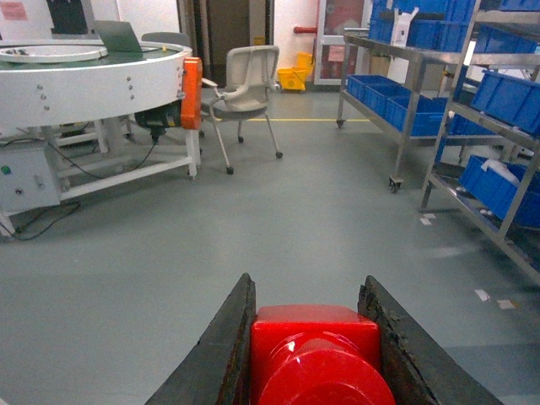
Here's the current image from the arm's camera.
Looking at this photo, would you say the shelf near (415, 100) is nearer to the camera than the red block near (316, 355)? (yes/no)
no
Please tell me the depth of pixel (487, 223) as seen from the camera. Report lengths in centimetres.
about 155.7 cm
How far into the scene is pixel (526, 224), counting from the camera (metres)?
about 1.433 m
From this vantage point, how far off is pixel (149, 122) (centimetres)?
about 211.3 cm
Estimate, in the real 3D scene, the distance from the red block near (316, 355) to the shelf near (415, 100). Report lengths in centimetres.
about 224.9 cm
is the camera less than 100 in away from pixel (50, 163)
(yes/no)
yes
